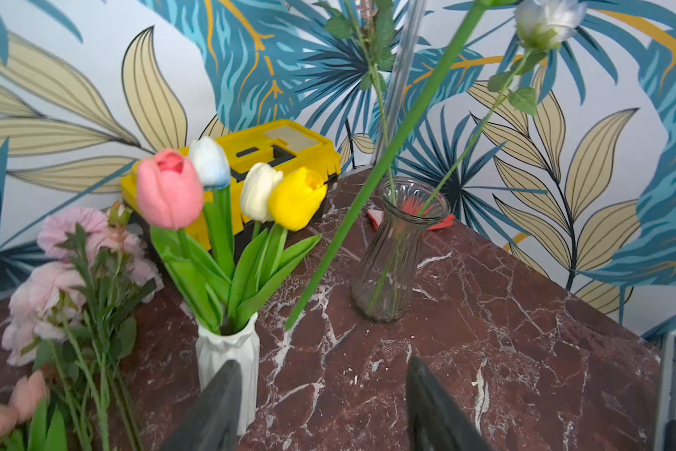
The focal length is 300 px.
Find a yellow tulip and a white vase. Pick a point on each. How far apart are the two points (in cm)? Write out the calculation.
Yellow tulip: at (296, 199), depth ≈ 21.1 cm
White vase: at (219, 349), depth ≈ 25.9 cm
Difference across the image ≈ 14.0 cm
Depth difference = 25.9 - 21.1 = 4.8 cm
Straight-line distance = √(difference across the image² + depth difference²) = √(14.0² + 4.8²) = 14.8 cm
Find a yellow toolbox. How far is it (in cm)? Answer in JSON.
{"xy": [278, 143], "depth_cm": 57.4}
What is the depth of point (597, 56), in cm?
55.9
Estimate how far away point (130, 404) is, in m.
0.37
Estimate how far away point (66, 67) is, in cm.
40.5
